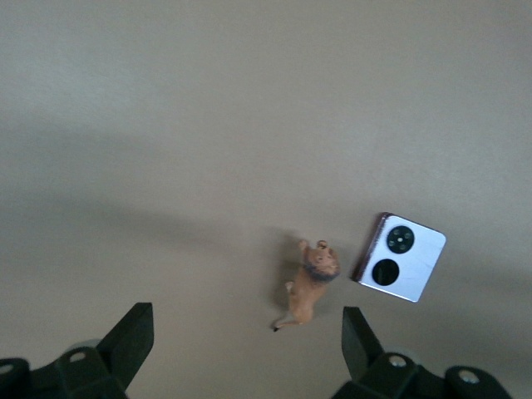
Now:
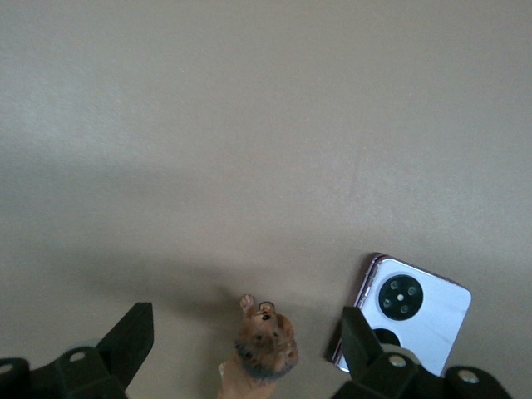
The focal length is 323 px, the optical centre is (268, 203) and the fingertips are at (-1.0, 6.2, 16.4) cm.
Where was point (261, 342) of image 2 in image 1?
[321, 261]
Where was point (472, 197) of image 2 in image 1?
[450, 175]
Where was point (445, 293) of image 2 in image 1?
[429, 236]
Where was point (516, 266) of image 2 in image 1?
[478, 219]
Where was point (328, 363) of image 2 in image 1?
[354, 282]
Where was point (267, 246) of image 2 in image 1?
[313, 210]
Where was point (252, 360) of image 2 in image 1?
[316, 270]
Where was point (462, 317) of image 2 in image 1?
[439, 252]
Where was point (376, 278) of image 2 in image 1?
[385, 228]
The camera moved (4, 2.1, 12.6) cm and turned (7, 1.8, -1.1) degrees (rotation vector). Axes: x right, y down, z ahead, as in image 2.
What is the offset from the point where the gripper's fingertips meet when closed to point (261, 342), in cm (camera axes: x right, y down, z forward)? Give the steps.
Same point in image 1: (321, 261)
Lens distortion: small
Corrected for the turn = (321, 261) rotated by (-7, -1.8, 1.1) degrees = (311, 303)
Shift in x = 311 - 261 = 50 px
Pixels from centre = 311 - 268 = 43 px
Depth = (focal length · move right - pixels from centre · move ahead) / shift = (323 · 4 - 43 · 12.6) / 50 = (1292 - 541.8) / 50 = 750.2 / 50 = 15.0 cm
Right of the camera = (x - centre x) · depth / focal length = (261 - 268) · 15.0 / 323 = -0.3 cm
Down from the camera = (y - centre y) · depth / focal length = (342 - 203) · 15.0 / 323 = 6.5 cm
From the fingertips = (right, down, depth) - fingertips = (-0.3, 6.5, 15.0) - (-1.0, 6.2, 16.4) = (0.7, 0.3, -1.4) cm
Between the fingers? yes
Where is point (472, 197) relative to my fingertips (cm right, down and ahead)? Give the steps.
Same point in image 1: (450, 175)
Lens distortion: small
Corrected for the turn = (450, 175) rotated by (-7, -1.8, 1.1) degrees = (437, 218)
Shift in x = 437 - 472 = -35 px
Pixels from centre = 437 - 268 = 169 px
Depth = (focal length · move right - pixels from centre · move ahead) / shift = (323 · 4 - 169 · 12.6) / (-35) = (1292 - 2129.4) / (-35) = -837.4 / (-35) = 23.9 cm
Right of the camera = (x - centre x) · depth / focal length = (472 - 268) · 23.9 / 323 = 15.1 cm
Down from the camera = (y - centre y) · depth / focal length = (197 - 203) · 23.9 / 323 = -0.4 cm
From the fingertips = (right, down, depth) - fingertips = (15.1, -0.4, 23.9) - (-1.0, 6.2, 16.4) = (16.1, -6.6, 7.5) cm
Between the fingers? no
